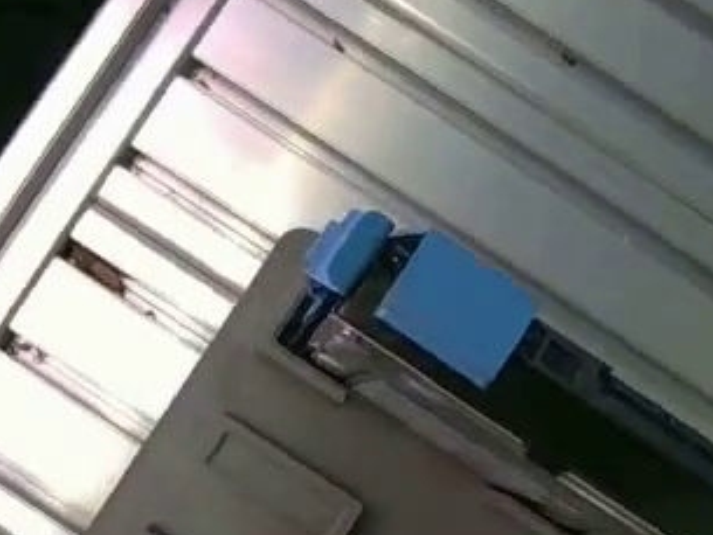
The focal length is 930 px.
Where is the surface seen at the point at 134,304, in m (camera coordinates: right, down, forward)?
(-0.082, 0.014, 0.336)

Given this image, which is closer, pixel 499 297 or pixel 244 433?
pixel 499 297

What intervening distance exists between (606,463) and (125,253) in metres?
0.206

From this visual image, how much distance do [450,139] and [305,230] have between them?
0.211 feet

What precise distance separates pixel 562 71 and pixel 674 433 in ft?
0.663

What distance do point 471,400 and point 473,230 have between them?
0.171 meters

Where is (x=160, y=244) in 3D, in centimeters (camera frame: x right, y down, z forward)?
(-7.2, -0.8, 33.7)

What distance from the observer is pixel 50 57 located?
1.185 meters

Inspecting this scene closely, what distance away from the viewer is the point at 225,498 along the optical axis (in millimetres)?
317

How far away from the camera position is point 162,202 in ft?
1.111

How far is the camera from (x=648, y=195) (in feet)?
1.161

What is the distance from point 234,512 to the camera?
0.317 metres

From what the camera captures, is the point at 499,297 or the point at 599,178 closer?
the point at 499,297

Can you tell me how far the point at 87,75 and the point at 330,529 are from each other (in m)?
0.185

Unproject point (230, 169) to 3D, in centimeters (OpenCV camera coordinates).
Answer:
(-4.7, -3.6, 34.2)

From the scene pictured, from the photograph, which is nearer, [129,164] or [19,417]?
[19,417]

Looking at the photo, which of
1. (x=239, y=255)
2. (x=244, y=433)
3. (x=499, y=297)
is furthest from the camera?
(x=239, y=255)

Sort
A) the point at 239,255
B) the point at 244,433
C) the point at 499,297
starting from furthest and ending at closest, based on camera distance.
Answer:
the point at 239,255, the point at 244,433, the point at 499,297

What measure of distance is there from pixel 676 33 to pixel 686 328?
0.359 ft

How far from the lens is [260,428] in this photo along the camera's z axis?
32.1cm

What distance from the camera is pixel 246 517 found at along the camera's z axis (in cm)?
31.7

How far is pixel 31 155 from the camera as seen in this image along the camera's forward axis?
335 mm

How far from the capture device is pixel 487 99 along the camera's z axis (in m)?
0.354
